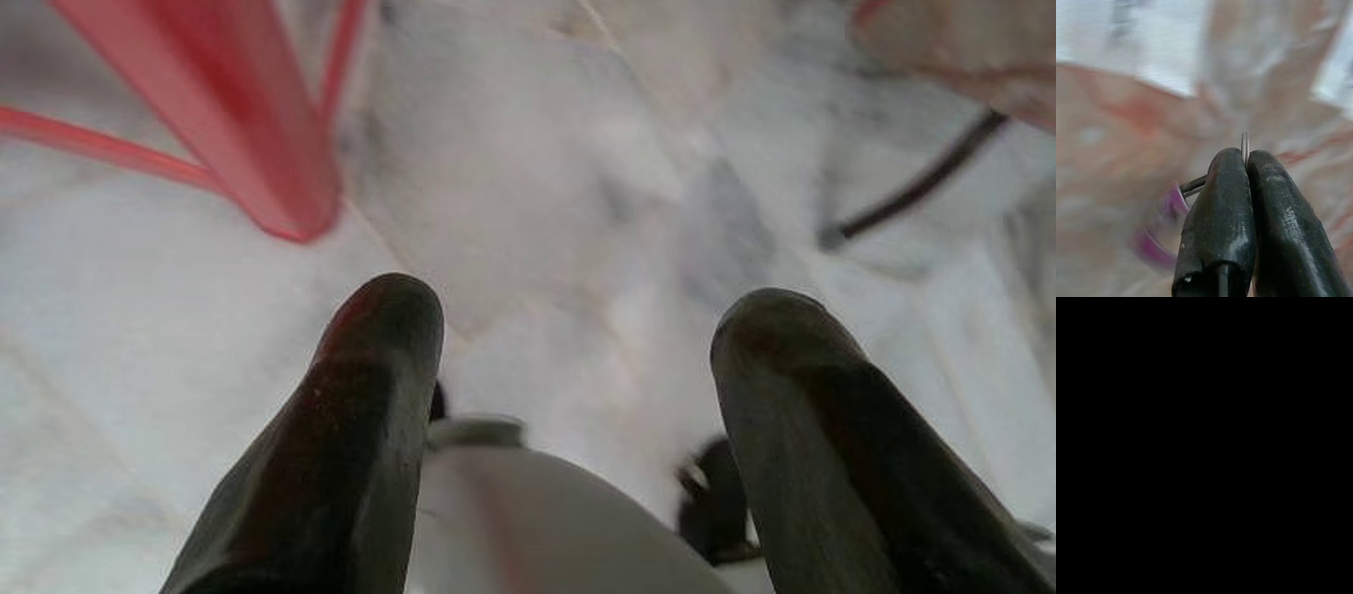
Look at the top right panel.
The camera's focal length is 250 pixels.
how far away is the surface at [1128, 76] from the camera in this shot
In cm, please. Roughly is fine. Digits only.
13
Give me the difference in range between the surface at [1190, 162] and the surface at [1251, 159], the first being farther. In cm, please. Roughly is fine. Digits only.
9
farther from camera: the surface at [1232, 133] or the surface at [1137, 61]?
surface at [1232, 133]
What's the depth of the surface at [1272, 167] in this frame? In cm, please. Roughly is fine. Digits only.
8
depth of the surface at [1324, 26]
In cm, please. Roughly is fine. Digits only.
17
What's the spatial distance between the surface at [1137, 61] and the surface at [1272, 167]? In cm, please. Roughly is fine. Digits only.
9
